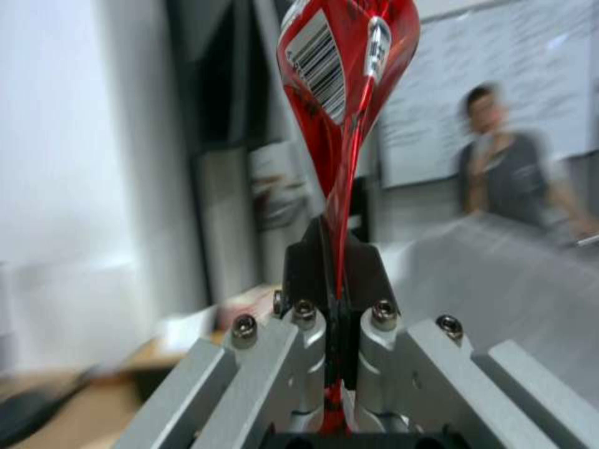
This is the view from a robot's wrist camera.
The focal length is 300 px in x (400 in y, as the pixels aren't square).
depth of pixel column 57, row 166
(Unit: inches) 27.8 in
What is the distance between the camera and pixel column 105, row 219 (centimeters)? 71.0 cm
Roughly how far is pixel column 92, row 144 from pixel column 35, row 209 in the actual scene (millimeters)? 208 mm
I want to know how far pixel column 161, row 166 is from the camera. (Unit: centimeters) 87.9 cm
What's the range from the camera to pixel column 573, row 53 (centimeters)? 193.0 cm
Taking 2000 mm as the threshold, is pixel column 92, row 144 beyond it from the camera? no
